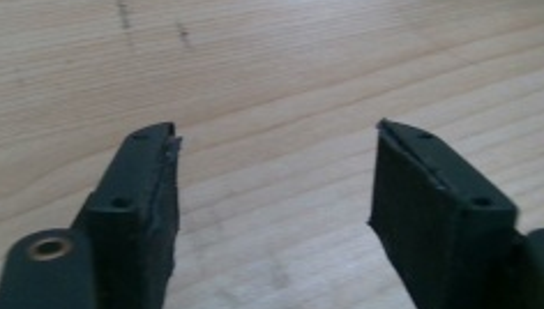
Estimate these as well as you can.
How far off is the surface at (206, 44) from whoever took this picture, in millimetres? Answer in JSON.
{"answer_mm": 193}
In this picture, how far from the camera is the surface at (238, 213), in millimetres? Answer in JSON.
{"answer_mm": 158}
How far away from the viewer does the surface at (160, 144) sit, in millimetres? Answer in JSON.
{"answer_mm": 91}
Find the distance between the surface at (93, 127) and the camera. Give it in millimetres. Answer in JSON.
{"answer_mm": 167}
